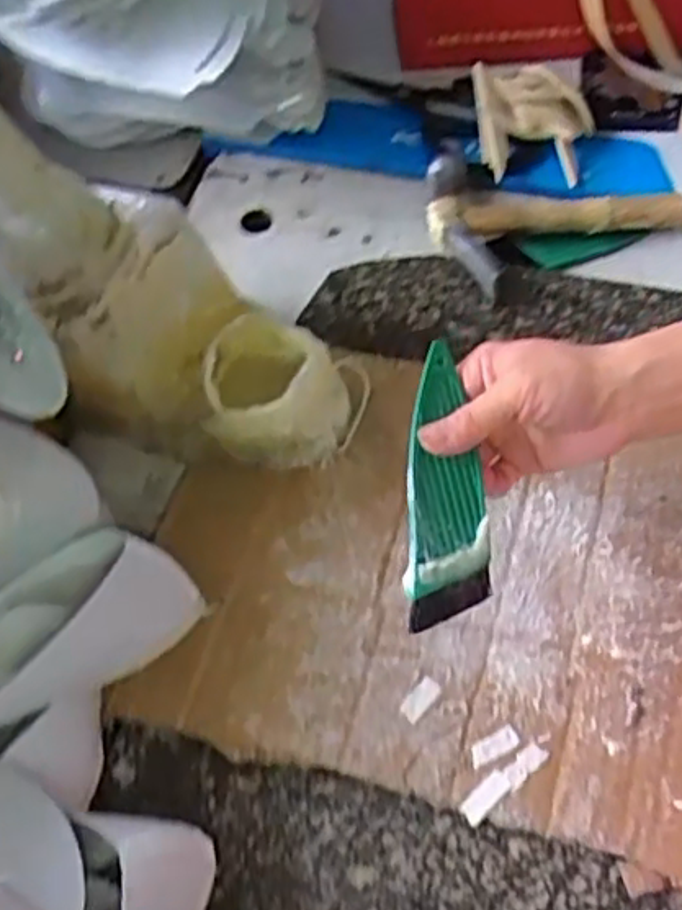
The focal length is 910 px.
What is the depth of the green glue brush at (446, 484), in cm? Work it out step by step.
Edge pixels: (441, 338), (441, 623)
Real size across the line of sight ≈ 13.4 cm
Size in pixels = 623 - 338 = 285 px
Distance from the camera = focal length * real size / size in pixels = 910 * 13.4 / 285 = 42.8 cm
